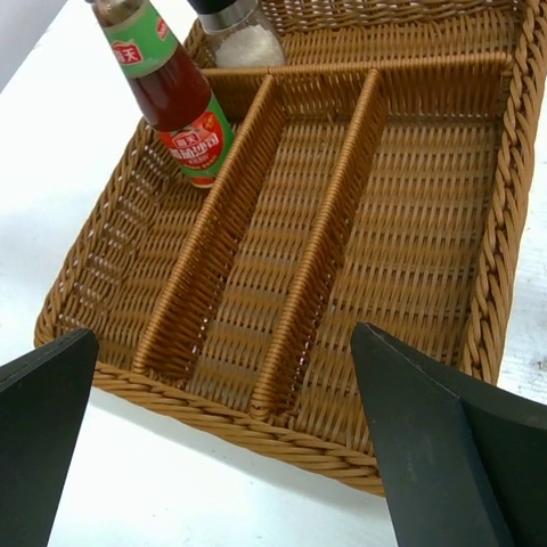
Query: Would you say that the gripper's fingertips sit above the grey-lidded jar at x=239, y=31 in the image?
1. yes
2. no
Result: 2
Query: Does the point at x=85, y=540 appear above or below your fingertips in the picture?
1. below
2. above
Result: 1
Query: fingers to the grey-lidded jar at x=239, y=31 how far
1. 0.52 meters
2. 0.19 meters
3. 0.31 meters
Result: 3
